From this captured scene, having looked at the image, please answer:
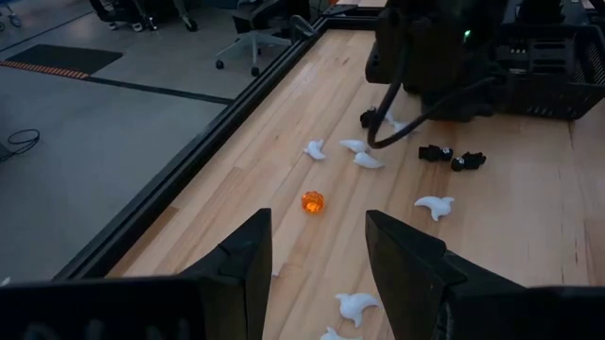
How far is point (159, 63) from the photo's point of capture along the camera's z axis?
2.786 meters

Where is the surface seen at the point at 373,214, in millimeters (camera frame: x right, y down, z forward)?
(23, 14, 103)

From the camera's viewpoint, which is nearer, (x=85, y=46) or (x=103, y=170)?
(x=103, y=170)

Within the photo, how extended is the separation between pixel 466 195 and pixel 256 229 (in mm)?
272

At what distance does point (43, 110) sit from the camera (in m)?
2.426

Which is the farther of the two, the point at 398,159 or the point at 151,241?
the point at 398,159

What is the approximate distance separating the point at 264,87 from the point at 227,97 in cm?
183.7

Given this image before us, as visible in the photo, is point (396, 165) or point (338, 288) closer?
point (338, 288)

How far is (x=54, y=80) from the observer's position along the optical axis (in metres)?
2.807

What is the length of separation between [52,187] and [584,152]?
2.256 meters

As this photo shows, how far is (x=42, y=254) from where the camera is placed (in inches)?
55.86

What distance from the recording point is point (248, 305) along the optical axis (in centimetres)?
6.6

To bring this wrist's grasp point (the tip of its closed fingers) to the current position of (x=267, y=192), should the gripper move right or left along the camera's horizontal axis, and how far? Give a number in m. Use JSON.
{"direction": "left", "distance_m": 0.051}

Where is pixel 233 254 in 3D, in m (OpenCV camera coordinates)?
(-0.016, 0.019, 0.070)

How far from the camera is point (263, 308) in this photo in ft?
0.284

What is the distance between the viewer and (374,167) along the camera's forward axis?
0.339 m

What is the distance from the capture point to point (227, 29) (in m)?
3.169

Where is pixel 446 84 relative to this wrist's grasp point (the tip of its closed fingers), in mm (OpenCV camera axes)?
(90, -81, 104)

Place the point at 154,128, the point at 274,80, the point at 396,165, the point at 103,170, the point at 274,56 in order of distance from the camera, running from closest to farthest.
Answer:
the point at 396,165
the point at 274,80
the point at 103,170
the point at 154,128
the point at 274,56

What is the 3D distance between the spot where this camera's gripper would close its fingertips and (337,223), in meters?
0.189

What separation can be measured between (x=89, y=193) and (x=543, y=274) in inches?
77.93

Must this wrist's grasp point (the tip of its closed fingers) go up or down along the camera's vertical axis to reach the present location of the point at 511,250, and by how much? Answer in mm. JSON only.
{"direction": "down", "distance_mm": 46}

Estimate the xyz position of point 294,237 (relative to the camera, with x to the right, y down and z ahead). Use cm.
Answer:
(-1.0, 6.1, 29.1)

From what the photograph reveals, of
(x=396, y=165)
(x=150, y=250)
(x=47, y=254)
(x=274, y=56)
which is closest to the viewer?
(x=150, y=250)

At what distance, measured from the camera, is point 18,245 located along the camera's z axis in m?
1.482

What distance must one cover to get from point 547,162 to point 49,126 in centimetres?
290.1

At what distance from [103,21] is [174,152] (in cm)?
310.2
